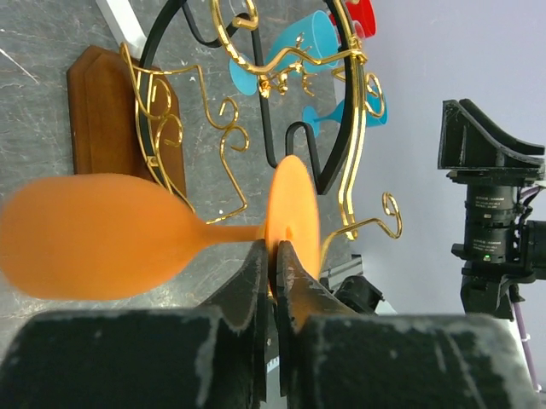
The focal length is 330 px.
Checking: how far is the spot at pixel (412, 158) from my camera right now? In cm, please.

83.7

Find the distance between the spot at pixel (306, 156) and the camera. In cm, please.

74.1

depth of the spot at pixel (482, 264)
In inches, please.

16.8

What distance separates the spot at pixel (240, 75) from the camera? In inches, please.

22.7

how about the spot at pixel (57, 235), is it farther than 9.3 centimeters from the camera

Yes

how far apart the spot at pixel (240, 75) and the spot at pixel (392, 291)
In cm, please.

66.5

